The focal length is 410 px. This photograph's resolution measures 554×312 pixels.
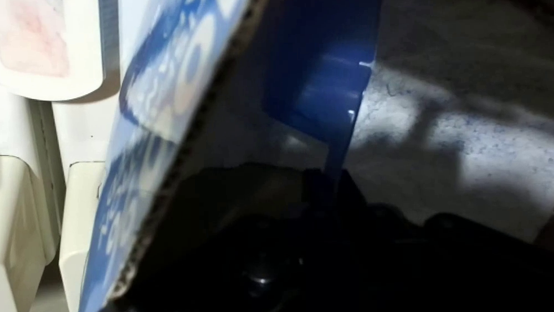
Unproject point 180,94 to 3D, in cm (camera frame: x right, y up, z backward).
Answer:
(-2.1, 1.4, -8.8)

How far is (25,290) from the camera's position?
35.4cm

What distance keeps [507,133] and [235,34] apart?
0.27 meters

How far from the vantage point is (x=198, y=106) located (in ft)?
0.24

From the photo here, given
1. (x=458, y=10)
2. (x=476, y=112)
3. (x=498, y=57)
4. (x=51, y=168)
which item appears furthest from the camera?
(x=51, y=168)

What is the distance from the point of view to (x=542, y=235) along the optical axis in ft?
0.97

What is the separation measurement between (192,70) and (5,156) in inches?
13.07

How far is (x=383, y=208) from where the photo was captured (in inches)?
5.33

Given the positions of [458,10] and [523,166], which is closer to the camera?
[458,10]

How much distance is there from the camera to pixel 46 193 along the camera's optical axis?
14.59 inches

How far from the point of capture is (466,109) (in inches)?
11.26

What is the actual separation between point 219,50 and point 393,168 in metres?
0.27

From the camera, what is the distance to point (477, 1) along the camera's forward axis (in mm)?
206

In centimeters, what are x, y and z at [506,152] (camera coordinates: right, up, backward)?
(15.9, 0.3, -29.1)

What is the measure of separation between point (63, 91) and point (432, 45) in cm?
26.4

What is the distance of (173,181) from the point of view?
0.08 metres

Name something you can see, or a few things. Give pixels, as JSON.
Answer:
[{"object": "blue scoop", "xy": [318, 78]}]

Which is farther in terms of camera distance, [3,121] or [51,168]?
[51,168]
